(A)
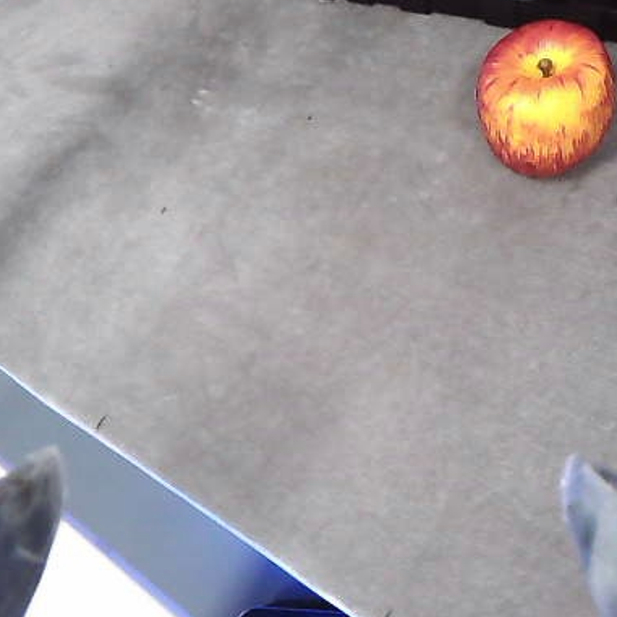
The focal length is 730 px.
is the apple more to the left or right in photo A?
Right.
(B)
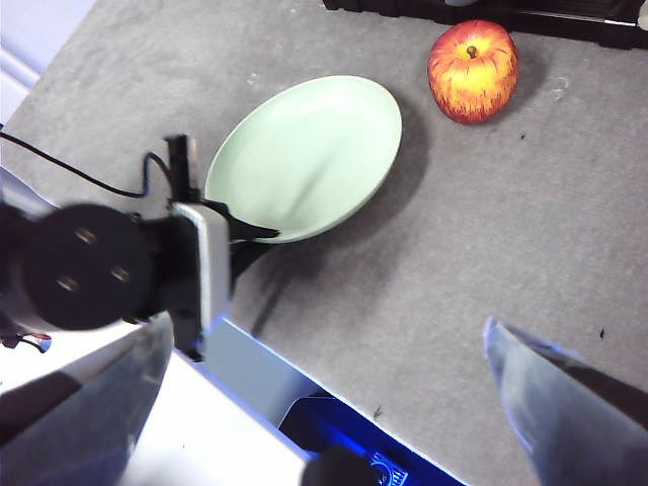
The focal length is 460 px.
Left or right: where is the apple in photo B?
Right.
